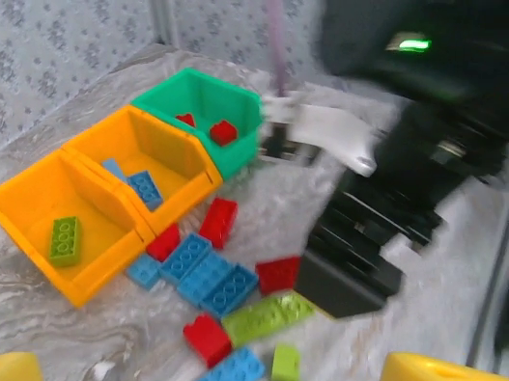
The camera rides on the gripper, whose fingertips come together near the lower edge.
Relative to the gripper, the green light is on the right.
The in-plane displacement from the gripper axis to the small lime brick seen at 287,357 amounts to 7.3 cm to the right and 18.4 cm down.
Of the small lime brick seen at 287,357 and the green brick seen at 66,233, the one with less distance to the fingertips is the small lime brick.
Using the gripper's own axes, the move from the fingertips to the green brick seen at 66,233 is 17.9 cm to the left, 13.5 cm down and 35.6 cm forward.
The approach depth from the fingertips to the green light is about 9.3 cm.
